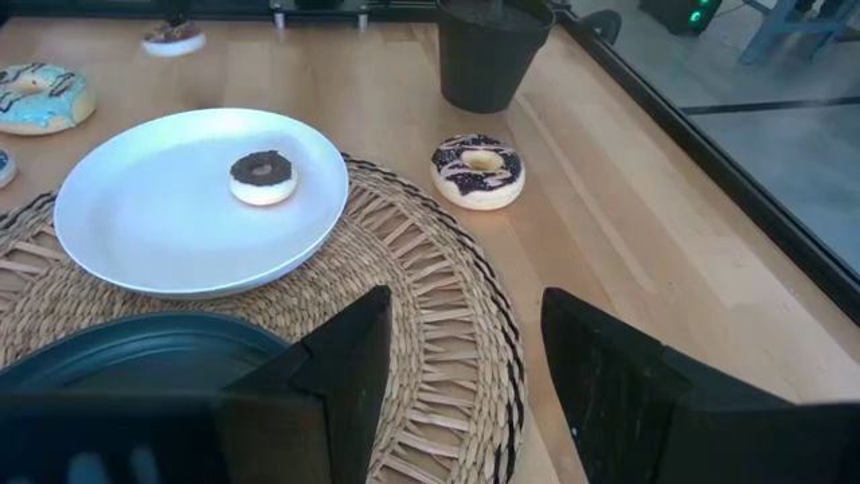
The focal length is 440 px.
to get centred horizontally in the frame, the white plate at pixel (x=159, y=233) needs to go right.
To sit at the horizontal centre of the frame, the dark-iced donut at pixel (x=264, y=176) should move right.
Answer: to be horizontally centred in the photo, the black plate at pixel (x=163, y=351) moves right.
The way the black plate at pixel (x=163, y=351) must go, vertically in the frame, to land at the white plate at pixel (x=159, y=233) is up.
